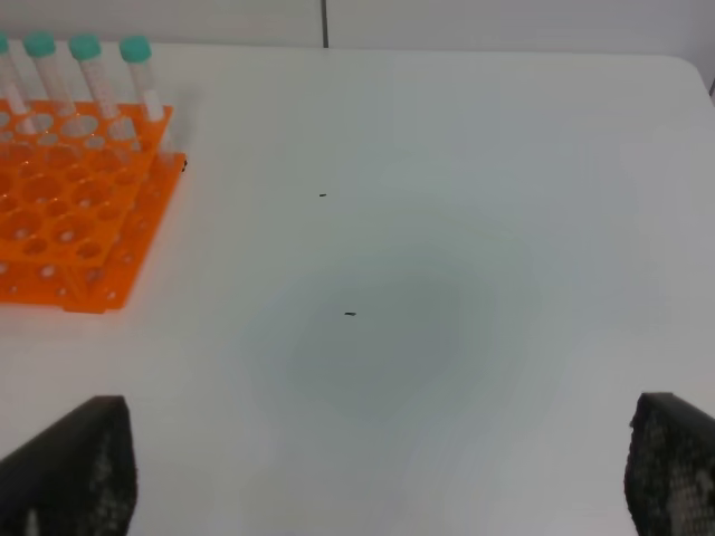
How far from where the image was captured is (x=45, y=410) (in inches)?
16.70

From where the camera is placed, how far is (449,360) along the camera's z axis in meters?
0.43

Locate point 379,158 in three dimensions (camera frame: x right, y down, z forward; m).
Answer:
(0.021, -0.097, 0.568)

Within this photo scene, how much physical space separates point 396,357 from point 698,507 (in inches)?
13.37

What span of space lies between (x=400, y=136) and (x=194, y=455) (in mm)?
321

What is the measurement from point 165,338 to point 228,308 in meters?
0.05

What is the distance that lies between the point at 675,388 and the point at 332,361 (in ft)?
0.69

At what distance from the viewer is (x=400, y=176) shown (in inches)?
21.72

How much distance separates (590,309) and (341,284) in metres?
0.17

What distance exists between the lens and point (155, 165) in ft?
1.72

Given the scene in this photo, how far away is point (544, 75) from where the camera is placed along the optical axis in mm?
633

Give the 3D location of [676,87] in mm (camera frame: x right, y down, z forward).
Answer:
(289, -166, 612)

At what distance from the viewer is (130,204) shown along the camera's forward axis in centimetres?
46.6

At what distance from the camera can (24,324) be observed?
0.47m

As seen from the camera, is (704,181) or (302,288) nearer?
(302,288)

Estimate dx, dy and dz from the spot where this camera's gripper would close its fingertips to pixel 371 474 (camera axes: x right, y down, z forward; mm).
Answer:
(5, 85, 267)

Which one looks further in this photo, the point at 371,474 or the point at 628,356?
the point at 628,356

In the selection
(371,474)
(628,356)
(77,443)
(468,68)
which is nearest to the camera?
(77,443)

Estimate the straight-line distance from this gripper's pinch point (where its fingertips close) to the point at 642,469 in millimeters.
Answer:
45

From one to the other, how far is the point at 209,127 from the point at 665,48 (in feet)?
1.42

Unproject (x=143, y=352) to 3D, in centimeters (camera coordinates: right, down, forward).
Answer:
(-14.0, 5.3, 45.0)

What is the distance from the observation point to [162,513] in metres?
0.38

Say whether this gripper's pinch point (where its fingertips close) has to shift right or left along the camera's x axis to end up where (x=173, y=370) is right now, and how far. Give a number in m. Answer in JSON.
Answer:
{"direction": "left", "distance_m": 0.122}

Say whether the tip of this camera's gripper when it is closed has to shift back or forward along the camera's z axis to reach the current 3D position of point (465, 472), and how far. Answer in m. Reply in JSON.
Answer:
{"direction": "forward", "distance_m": 0.265}

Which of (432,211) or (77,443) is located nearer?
(77,443)

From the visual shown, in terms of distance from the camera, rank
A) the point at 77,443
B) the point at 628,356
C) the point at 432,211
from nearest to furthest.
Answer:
the point at 77,443
the point at 628,356
the point at 432,211

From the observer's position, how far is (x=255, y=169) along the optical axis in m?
0.57
